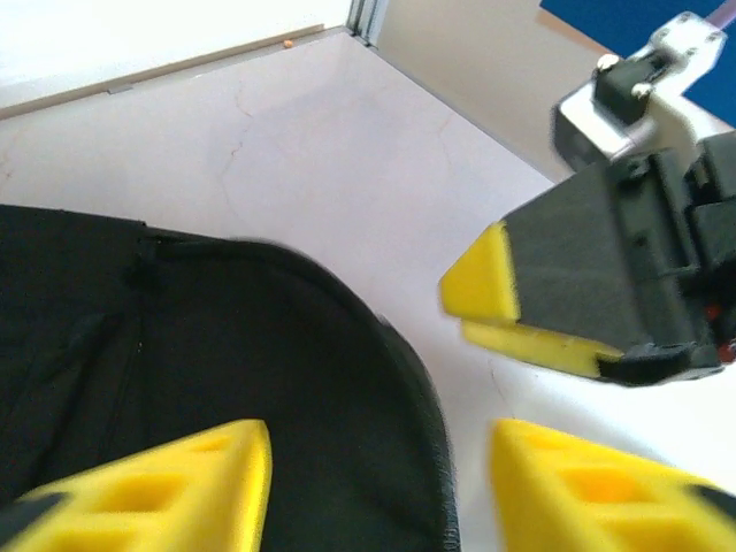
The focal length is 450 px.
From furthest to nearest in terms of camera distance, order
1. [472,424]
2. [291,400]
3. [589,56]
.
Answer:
1. [589,56]
2. [472,424]
3. [291,400]

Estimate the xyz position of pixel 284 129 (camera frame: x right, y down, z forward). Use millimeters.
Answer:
(-91, -154, 483)

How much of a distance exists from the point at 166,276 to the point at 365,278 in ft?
0.534

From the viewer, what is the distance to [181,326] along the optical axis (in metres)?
0.289

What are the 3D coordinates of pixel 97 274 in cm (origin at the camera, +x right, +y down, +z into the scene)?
(-16.8, 0.1, 27.8)

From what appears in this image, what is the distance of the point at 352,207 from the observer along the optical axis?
1.447 ft

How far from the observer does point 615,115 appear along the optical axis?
18.2 cm

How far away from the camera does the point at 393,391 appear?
0.837 ft

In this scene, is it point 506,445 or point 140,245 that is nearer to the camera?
point 506,445

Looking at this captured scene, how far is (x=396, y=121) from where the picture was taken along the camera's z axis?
1.794ft

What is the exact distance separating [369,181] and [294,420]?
279 mm

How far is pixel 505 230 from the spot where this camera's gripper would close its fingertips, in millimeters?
85

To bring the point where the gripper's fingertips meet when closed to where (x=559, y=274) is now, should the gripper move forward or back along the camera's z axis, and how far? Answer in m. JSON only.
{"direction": "forward", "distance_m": 0.044}

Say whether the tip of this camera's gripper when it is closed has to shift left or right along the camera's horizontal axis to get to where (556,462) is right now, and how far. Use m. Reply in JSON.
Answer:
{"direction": "right", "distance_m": 0.028}

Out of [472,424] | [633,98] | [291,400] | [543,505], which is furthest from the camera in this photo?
[472,424]

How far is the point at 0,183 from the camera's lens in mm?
355

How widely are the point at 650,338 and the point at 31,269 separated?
31.0 centimetres

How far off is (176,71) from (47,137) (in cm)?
16.1

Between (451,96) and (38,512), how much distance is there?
0.710 meters

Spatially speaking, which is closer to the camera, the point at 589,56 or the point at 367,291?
the point at 367,291

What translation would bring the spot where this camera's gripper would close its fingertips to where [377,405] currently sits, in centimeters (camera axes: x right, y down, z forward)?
(0.3, 4.0, 16.4)

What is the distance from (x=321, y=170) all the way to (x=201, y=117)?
0.134 meters

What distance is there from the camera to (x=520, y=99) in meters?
0.620

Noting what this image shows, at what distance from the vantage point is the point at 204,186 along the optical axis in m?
0.407

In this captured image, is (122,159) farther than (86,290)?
Yes

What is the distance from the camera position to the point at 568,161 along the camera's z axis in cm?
21.6

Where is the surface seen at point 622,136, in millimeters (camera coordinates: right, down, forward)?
(102, -55, 180)
